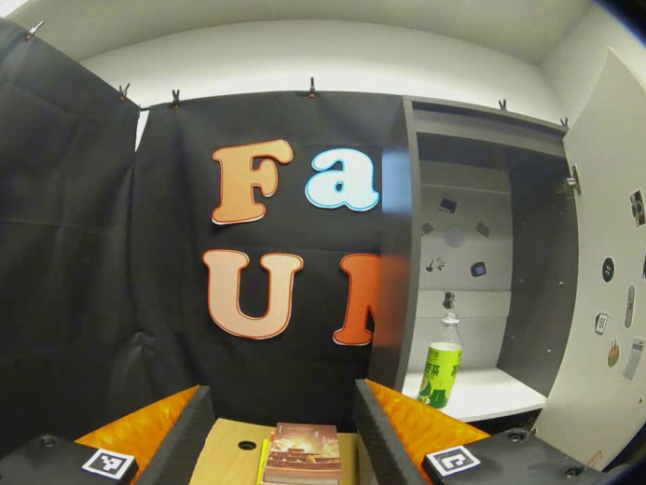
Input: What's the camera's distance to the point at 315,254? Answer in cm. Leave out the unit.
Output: 87.9
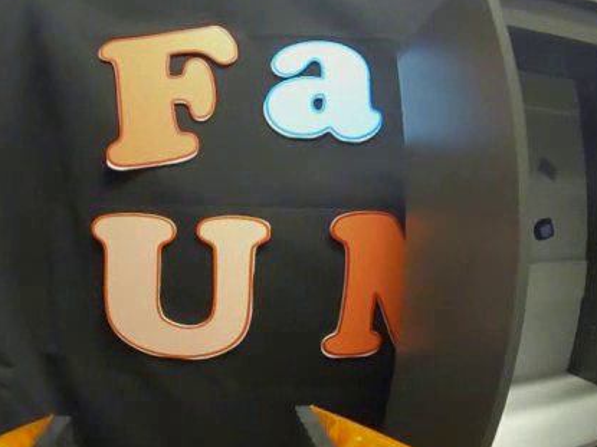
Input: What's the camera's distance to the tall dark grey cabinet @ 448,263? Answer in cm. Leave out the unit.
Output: 59.4
